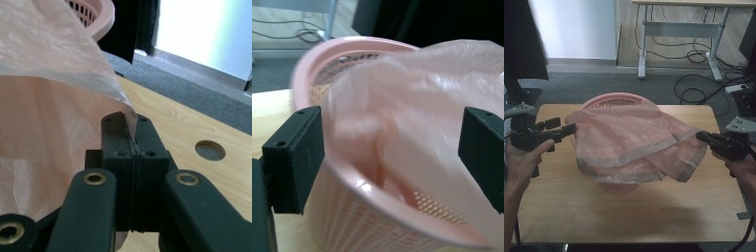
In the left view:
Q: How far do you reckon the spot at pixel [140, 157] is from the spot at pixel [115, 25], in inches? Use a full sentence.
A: Going straight from the spot at pixel [140, 157] to the spot at pixel [115, 25] covers 62.7 in.
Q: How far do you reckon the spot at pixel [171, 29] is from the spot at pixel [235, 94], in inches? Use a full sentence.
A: Going straight from the spot at pixel [171, 29] to the spot at pixel [235, 94] covers 24.2 in.
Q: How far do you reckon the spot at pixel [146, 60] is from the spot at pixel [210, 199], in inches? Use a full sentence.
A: Going straight from the spot at pixel [146, 60] to the spot at pixel [210, 199] covers 82.9 in.
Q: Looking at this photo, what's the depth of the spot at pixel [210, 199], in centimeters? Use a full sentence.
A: From the lens, the spot at pixel [210, 199] is about 6.5 cm away.
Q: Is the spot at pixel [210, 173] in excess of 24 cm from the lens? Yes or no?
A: yes
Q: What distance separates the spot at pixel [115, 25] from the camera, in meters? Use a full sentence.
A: The z-distance from the camera to the spot at pixel [115, 25] is 1.558 m.
